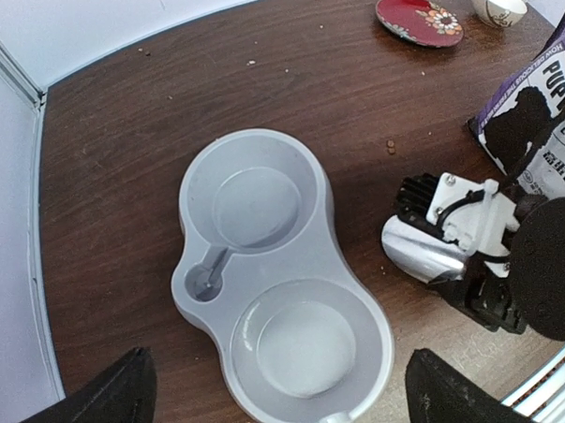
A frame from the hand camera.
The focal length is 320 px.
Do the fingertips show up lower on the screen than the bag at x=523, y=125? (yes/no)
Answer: Yes.
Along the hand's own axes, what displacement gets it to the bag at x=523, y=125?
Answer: Right: 0.244 m / up: 0.061 m / forward: 0.197 m.
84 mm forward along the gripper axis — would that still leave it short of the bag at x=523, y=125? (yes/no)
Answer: Yes.
